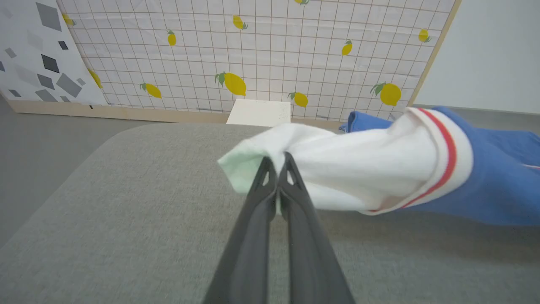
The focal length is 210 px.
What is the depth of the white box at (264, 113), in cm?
70.9
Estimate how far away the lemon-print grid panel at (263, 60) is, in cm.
71.7
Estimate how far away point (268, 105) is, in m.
0.759
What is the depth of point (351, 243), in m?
0.174
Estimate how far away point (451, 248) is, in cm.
16.9
